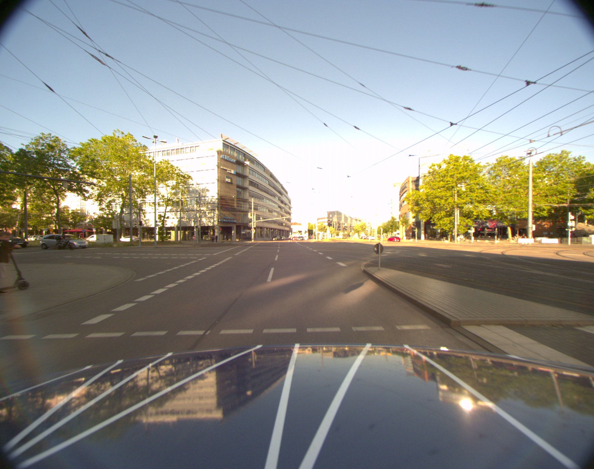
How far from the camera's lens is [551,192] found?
43.7m

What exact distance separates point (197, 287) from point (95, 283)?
167 inches

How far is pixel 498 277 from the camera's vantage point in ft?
25.1

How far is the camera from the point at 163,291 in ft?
21.4

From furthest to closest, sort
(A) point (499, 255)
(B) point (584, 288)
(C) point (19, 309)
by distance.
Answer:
(A) point (499, 255) → (B) point (584, 288) → (C) point (19, 309)

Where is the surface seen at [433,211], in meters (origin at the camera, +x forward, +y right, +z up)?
(52.93, 33.93, 5.58)

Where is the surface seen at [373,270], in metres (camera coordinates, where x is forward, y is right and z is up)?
(9.42, 3.41, -1.60)

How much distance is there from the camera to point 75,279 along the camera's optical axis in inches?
329

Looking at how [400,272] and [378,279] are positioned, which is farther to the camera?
[400,272]

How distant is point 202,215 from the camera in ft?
170

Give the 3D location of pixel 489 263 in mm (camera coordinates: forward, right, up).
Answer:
(11731, 10733, -1599)

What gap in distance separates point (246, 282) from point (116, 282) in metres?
4.99

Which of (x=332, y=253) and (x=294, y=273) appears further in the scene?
(x=332, y=253)

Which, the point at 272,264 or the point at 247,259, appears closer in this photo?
the point at 272,264

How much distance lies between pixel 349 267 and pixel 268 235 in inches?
2583

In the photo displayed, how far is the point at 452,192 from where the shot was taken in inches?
1799

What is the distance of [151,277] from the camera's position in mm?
9021

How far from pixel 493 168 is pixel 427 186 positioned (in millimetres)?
14807

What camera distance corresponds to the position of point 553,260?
12.8 m

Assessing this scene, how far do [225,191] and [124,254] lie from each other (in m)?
35.3

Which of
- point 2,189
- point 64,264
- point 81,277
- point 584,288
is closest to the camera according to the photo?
point 584,288

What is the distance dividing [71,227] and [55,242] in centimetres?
6024

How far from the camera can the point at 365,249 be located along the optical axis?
890 inches
